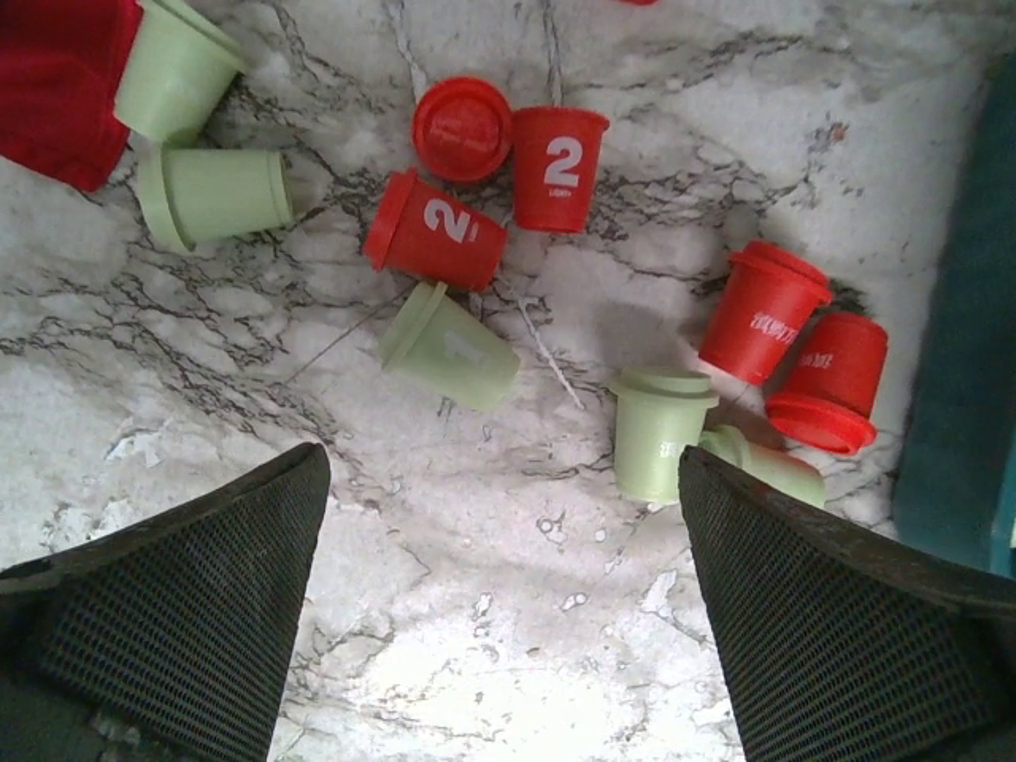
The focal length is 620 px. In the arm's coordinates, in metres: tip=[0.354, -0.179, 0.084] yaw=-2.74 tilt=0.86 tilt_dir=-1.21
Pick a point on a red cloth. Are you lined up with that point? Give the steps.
Red cloth: at (65, 48)
Spot straight below the gripper: (481, 426)
Gap right in the picture ≈ -0.142 m
Gap up in the picture ≈ 0.132 m
Picture right, in the arm's axes = (cos(yaw), sin(yaw)) = (cos(-2.74), sin(-2.74)) = (-0.920, -0.391)
Picture up, in the arm's axes = (-sin(yaw), cos(yaw)) = (0.391, -0.920)
Move = gap right × picture right + gap up × picture up = -0.142 × (-0.920, -0.391) + 0.132 × (0.391, -0.920) = (0.182, -0.066) m
Goal = tip + move = (0.354, -0.179) + (0.182, -0.066) = (0.536, -0.245) m
Length of the move = √(0.182² + (-0.066)²) = 0.194 m
Lined up (within 0.02 m)? 0.194 ≥ 0.02, so no
